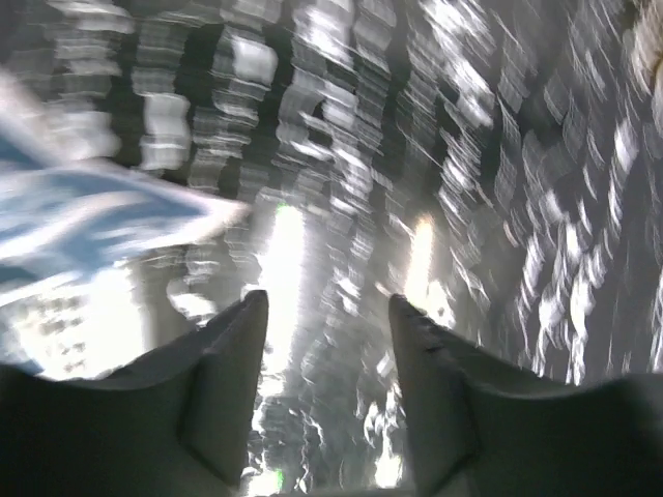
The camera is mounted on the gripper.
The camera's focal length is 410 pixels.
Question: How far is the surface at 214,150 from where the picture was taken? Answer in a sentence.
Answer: Measured from the camera, the surface at 214,150 is 30 cm away.

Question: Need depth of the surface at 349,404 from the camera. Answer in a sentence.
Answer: The distance from the camera to the surface at 349,404 is 37 cm.

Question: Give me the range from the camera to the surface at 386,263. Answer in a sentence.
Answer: The surface at 386,263 is at a depth of 35 cm.

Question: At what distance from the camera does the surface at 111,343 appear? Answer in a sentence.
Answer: The camera is separated from the surface at 111,343 by 30 cm.

